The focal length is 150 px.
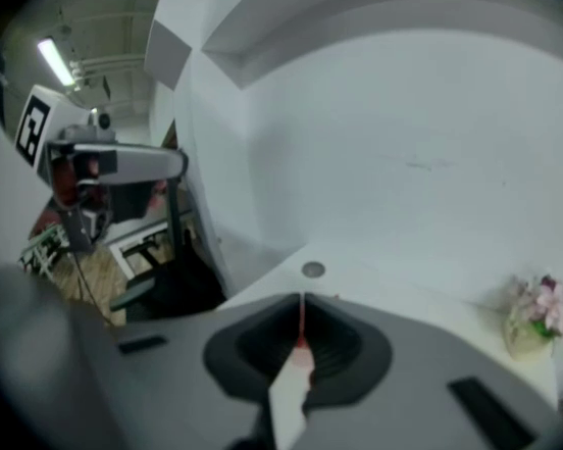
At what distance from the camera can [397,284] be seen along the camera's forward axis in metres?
0.310

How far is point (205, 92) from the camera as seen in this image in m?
0.399

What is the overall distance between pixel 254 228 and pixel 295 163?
374 mm

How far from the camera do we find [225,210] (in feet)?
1.937

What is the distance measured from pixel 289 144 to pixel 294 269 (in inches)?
14.21

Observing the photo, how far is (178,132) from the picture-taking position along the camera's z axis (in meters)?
0.612

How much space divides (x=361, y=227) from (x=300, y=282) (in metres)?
0.208

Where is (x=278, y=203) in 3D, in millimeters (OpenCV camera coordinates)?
(-10, -78, 557)

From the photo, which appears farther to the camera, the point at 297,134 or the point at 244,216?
the point at 244,216

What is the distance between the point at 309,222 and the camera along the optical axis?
48.3 centimetres

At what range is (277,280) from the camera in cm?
38.1

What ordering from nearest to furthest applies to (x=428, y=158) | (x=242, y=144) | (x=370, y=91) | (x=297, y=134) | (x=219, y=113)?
(x=428, y=158)
(x=370, y=91)
(x=297, y=134)
(x=219, y=113)
(x=242, y=144)

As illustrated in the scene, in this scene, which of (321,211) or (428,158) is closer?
(428,158)

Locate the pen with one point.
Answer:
(302, 333)

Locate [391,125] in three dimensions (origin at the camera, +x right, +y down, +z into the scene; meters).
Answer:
(0.207, -0.195, 0.219)

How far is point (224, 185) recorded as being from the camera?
0.560m

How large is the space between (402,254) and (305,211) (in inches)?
11.78

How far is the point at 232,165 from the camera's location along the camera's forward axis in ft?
1.828
